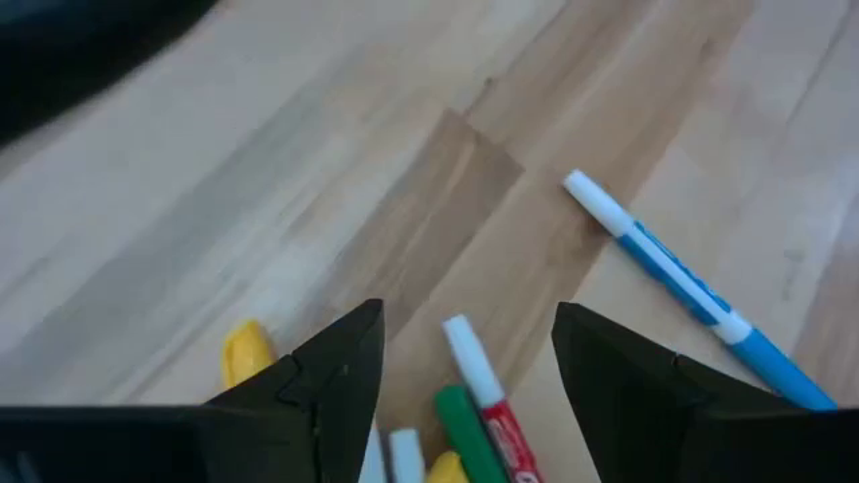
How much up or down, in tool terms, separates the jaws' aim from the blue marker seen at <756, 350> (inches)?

1.5 inches down relative to the gripper axis.

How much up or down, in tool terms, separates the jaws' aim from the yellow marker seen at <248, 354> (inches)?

0.8 inches down relative to the gripper axis.

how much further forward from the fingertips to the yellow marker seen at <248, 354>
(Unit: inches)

About 0.6 inches, forward only.

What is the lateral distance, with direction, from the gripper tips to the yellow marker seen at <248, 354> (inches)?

Something like 2.6 inches left.

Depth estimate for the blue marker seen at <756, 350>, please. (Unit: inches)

I'd estimate 6.4 inches.

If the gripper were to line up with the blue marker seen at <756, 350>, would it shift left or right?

Right, I think.

